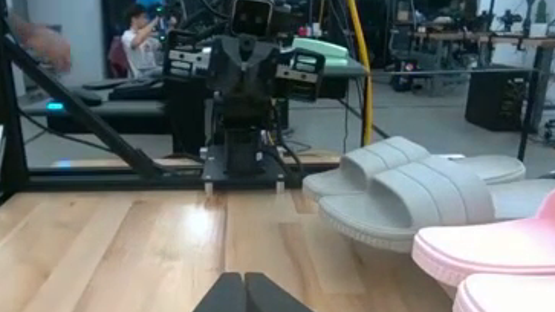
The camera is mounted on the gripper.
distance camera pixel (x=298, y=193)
Approximately 30.2 inches
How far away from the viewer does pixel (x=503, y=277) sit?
Approximately 14.0 inches
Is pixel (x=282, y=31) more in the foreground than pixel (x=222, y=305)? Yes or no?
No
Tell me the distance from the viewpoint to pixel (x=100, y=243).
Approximately 22.7 inches
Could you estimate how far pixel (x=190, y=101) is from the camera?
Approximately 42.3 inches
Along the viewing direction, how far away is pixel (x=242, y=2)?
Approximately 22.8 inches
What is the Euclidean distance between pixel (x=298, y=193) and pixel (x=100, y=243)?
Approximately 12.4 inches
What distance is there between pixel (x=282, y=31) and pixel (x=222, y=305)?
Approximately 21.4 inches
